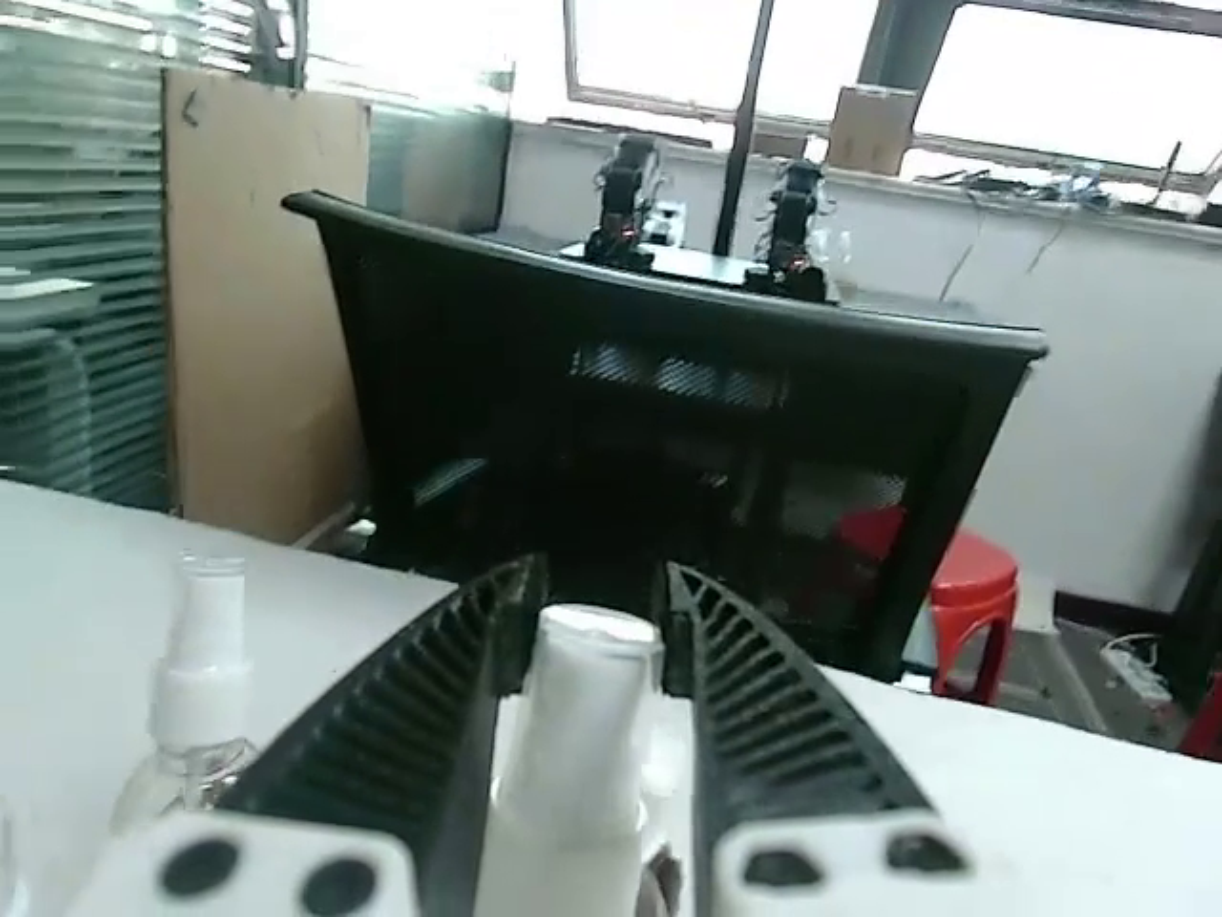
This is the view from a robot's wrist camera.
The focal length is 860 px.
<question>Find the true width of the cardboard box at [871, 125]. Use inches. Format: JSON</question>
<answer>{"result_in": 7.0}</answer>
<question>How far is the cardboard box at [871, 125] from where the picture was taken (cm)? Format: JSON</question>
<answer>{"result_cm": 197.8}</answer>
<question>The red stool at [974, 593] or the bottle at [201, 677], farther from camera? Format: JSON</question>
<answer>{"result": "red stool"}</answer>
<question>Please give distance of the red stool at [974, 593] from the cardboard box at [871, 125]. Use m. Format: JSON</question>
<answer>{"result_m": 1.167}</answer>
